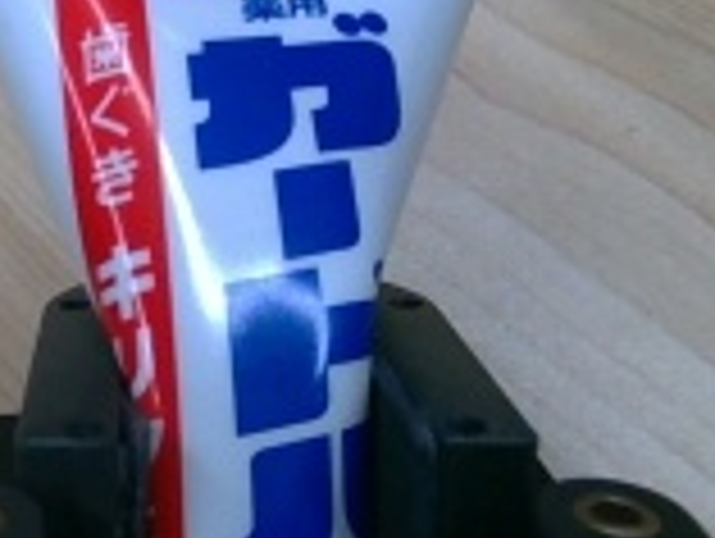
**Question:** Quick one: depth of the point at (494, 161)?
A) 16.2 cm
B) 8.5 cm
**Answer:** A

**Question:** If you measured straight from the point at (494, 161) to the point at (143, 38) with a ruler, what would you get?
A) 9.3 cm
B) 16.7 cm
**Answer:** A

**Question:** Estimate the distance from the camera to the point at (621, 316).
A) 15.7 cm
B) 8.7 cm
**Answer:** A

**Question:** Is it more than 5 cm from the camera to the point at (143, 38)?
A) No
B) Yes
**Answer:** B

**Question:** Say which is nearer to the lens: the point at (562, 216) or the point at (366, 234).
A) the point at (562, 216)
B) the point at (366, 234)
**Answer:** B

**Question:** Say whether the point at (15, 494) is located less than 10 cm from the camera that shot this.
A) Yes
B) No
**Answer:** A

